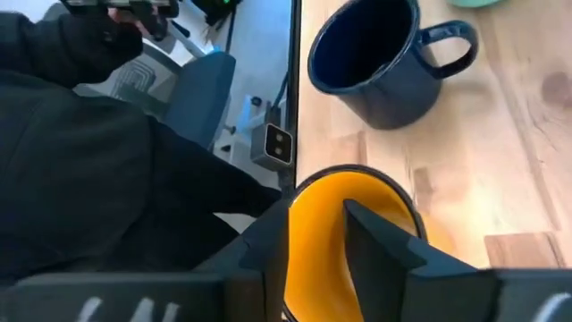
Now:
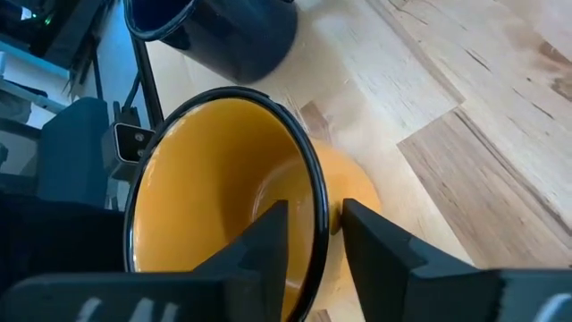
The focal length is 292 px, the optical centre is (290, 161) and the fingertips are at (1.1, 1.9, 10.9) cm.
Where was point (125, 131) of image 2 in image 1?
[272, 131]
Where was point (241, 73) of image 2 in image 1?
[372, 119]
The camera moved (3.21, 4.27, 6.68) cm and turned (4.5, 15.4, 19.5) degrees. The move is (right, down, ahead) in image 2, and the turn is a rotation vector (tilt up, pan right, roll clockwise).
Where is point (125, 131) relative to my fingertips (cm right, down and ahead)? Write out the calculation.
Same point in image 1: (272, 131)
Lens distortion: small
With the camera's turn undone = (272, 131) rotated by (-4.5, -15.4, -19.5) degrees = (186, 175)
Parallax in x = 186 - 125 = 61 px
Pixels from centre = 186 - 290 = -104 px
Depth = (focal length * move right - pixels from centre * move ahead) / parallax = (292 * 3.21 - (-104) * 6.68) / 61 = (937.32 - (-694.72)) / 61 = 1632.04 / 61 = 26.8 cm
Right of the camera: about -15.4 cm
Down from the camera: about -2.8 cm
From the fingertips = (right, down, depth) - fingertips = (-15.4, -2.8, 26.8) - (1.1, 1.9, 10.9) = (-16.5, -4.7, 15.9) cm
Between the fingers? no
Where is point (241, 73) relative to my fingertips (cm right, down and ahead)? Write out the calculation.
Same point in image 1: (372, 119)
Lens distortion: small
With the camera's turn undone = (372, 119) rotated by (-4.5, -15.4, -19.5) degrees = (279, 132)
Parallax in y = 132 - 73 = 59 px
Pixels from centre = 132 - 161 = -29 px
Depth = (focal length * move down - pixels from centre * move ahead) / parallax = (292 * 4.27 - (-29) * 6.68) / 59 = (1246.84 - (-193.72)) / 59 = 1440.56 / 59 = 24.4 cm
Right of the camera = (x - centre x) * depth / focal length = (241 - 290) * 24.4 / 292 = -4.1 cm
Down from the camera = (y - centre y) * depth / focal length = (73 - 161) * 24.4 / 292 = -7.4 cm
From the fingertips = (right, down, depth) - fingertips = (-4.1, -7.4, 24.4) - (1.1, 1.9, 10.9) = (-5.2, -9.3, 13.5) cm
Between the fingers? no
